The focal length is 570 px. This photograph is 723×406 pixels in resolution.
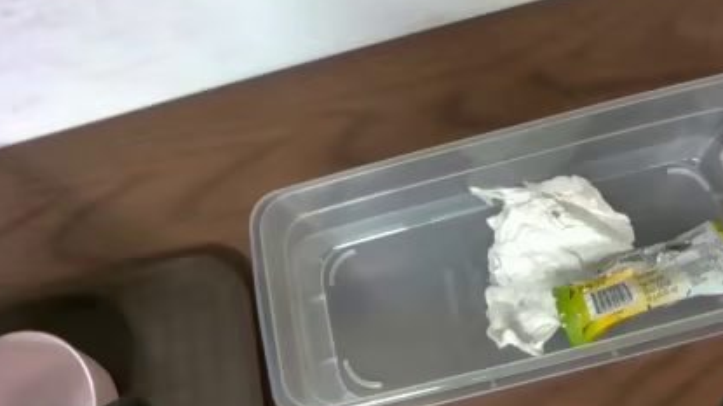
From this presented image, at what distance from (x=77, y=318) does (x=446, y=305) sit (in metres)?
0.284

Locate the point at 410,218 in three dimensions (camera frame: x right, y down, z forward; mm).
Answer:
(36, 12, 410)

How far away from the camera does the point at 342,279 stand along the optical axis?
0.415 metres

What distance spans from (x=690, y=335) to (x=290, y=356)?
26.2cm

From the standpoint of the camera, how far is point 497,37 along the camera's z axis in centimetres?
46.6

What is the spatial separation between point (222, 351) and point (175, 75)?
0.746ft

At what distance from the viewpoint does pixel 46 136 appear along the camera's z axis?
52.5cm

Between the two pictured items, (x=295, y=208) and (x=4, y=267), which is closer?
(x=295, y=208)

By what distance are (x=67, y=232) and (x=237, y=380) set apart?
19.8 cm

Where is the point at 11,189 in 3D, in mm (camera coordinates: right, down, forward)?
(-294, -11, 513)

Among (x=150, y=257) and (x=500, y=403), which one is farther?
(x=150, y=257)

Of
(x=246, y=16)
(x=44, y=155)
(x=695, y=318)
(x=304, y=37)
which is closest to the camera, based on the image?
(x=695, y=318)

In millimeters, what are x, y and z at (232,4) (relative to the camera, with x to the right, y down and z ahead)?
(-91, -142, 426)

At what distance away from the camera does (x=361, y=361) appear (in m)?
0.392

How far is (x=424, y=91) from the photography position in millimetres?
462

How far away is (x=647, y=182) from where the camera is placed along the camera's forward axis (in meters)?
0.389

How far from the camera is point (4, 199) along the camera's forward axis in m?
0.511

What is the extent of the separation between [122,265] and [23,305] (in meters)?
0.083

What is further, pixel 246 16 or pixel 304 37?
pixel 304 37

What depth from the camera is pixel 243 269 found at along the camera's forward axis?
1.443 ft

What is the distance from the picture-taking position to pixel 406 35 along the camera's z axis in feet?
1.592

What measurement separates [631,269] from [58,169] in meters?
0.464

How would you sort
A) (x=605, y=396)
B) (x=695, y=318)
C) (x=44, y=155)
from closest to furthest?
1. (x=695, y=318)
2. (x=605, y=396)
3. (x=44, y=155)
